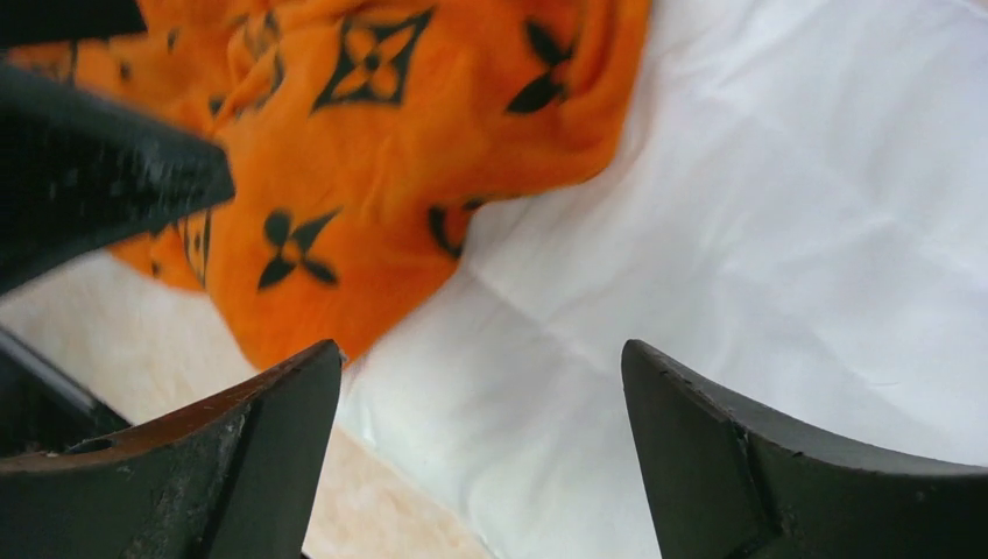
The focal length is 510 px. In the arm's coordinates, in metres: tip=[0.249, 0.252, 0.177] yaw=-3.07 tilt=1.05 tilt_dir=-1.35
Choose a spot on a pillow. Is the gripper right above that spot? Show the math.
Pillow: pixel (767, 245)
Where the gripper would land: (529, 356)
Error right in the image ~ 0.100 m
Error up in the image ~ 0.045 m
Image right, in the arm's axes = (cos(yaw), sin(yaw)) = (cos(-3.07), sin(-3.07)) = (-0.997, -0.072)
Image up, in the arm's axes = (-sin(yaw), cos(yaw)) = (0.072, -0.997)
Move = error right * image right + error up * image up = 0.100 * (-0.997, -0.072) + 0.045 * (0.072, -0.997) = (-0.096, -0.052) m
Goal = tip + move = (0.249, 0.252) + (-0.096, -0.052) = (0.153, 0.200) m
Distance to move = sqrt((-0.096)**2 + (-0.052)**2) = 0.109 m
Lined up (within 0.02 m)? 0.109 >= 0.02, so no
